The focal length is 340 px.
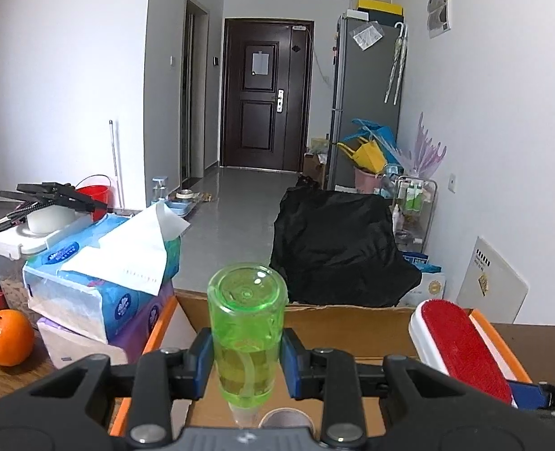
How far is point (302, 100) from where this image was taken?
4.265 m

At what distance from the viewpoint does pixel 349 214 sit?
1.366 metres

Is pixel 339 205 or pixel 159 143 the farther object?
pixel 159 143

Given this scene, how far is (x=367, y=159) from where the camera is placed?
2339 mm

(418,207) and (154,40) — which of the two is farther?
(154,40)

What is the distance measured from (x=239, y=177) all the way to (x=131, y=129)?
1889 mm

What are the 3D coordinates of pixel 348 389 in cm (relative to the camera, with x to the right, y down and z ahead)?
(1.9, 4.1, 7.7)

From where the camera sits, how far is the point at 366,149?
234.6 centimetres

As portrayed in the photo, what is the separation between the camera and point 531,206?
2.941 feet

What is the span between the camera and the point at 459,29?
138.7 centimetres

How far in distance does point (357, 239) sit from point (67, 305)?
1234 mm

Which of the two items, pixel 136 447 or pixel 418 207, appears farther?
pixel 418 207

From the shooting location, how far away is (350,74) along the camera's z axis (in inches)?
99.58

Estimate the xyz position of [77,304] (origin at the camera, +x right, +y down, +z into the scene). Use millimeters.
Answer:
(-156, 60, 225)

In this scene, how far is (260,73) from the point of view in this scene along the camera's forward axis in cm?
417.9

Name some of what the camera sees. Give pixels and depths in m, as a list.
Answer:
- green bottle [247, 336]: 0.118 m
- door [266, 93]: 4.271 m
- cardboard box [349, 336]: 0.324 m

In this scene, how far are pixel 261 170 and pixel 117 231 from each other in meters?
4.297

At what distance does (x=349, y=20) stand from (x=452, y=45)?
1.139 metres
